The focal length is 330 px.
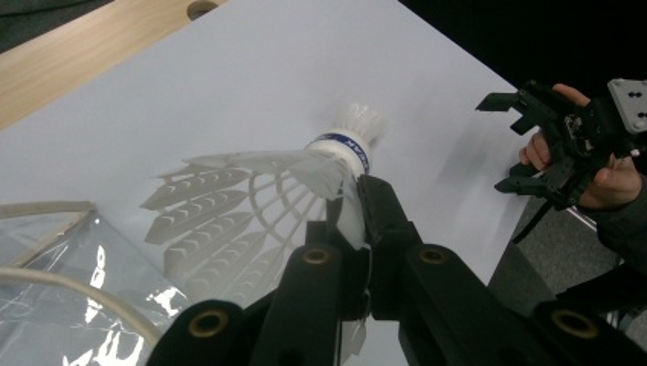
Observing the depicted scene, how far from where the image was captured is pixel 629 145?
0.304 meters

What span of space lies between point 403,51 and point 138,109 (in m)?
0.374

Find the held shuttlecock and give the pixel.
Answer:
[305, 179]

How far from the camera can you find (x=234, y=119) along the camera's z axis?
39.3cm

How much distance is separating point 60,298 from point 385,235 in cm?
33.5

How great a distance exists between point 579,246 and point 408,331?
1.608m

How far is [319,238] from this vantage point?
9.0 centimetres

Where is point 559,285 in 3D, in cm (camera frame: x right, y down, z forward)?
(87.7, 38.4, 122.4)

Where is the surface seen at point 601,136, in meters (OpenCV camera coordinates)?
(0.268, -0.045, 0.316)

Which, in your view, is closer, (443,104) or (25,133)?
(25,133)

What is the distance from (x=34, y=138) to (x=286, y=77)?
0.918ft

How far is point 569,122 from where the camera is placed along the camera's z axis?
1.137 ft

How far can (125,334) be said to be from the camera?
29.0 cm

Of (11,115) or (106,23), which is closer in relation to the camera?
(11,115)

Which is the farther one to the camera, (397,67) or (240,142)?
(397,67)

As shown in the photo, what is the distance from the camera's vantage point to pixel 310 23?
0.480 meters

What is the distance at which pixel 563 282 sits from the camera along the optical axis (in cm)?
123.4

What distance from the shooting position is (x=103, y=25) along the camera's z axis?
1.387 feet
